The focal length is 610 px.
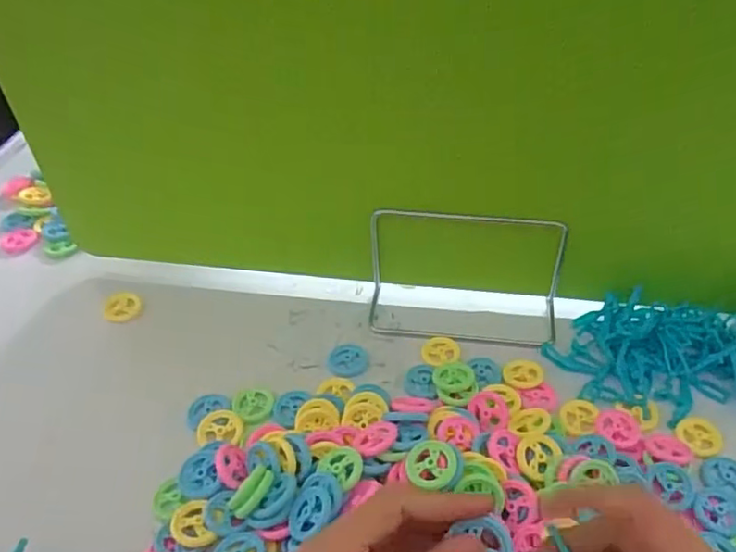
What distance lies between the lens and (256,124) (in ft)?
1.754

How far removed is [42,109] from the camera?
0.468m

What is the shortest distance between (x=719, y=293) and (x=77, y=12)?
0.515 meters

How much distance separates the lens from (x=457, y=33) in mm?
532

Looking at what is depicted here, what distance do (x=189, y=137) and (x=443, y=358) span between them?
0.902 ft

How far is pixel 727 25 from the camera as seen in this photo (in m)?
0.428

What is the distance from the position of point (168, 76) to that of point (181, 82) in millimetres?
11

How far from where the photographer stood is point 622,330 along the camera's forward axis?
1.474ft

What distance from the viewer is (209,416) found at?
43.1 centimetres

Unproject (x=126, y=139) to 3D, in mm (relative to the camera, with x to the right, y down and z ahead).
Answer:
(-188, -107, 496)

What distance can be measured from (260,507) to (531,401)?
7.71 inches

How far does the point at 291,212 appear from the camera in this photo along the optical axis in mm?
561

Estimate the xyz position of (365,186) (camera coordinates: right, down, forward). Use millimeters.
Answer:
(-2, -82, 567)

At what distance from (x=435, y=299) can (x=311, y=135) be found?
18.3cm

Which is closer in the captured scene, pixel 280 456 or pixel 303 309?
pixel 280 456

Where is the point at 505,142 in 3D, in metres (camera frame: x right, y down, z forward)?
(0.125, -0.121, 0.544)

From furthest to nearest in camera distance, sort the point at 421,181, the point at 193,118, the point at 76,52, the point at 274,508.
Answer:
1. the point at 421,181
2. the point at 193,118
3. the point at 76,52
4. the point at 274,508

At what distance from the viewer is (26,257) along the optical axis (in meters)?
0.580

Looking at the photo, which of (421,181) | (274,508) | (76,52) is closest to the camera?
(274,508)

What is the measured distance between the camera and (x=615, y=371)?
0.437 m

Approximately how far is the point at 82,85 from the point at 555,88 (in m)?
0.375

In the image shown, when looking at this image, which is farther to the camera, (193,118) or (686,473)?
(193,118)

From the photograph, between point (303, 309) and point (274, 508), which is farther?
point (303, 309)
